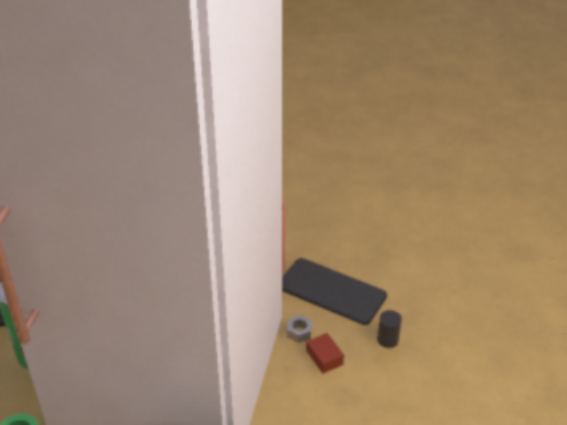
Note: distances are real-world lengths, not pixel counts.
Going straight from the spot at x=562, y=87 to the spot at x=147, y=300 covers 43.0 inches.
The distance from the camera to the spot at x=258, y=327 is 40.6 inches.
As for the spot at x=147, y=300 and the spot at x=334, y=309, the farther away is the spot at x=334, y=309.
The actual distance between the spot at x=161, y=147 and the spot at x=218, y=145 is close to 1.8 inches.
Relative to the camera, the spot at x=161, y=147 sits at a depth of 27.7 inches.
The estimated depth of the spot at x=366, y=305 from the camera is 47.6 inches.
